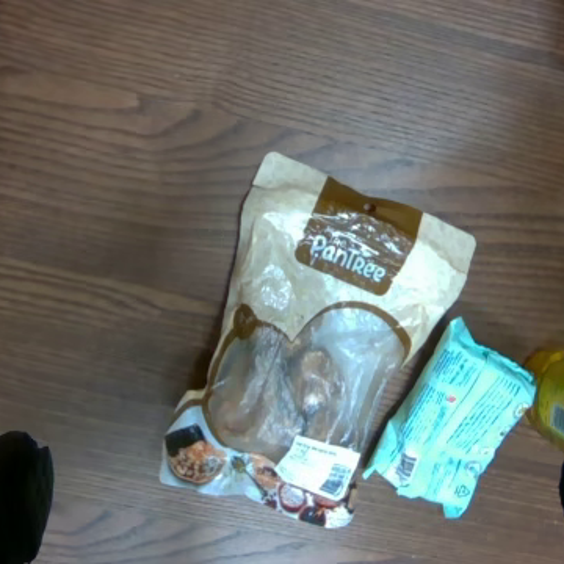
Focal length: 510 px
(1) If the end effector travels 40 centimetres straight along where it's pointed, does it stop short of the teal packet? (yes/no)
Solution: no
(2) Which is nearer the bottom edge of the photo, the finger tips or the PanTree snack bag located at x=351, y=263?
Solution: the finger tips
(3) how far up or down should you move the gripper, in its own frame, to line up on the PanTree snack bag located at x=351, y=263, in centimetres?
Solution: 6.2 centimetres down
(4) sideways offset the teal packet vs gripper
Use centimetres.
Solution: 11.9 centimetres to the right
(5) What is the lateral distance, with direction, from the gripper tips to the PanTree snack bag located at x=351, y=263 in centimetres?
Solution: 4.0 centimetres to the right
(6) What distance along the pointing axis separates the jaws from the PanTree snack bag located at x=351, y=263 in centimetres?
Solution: roughly 23.2 centimetres
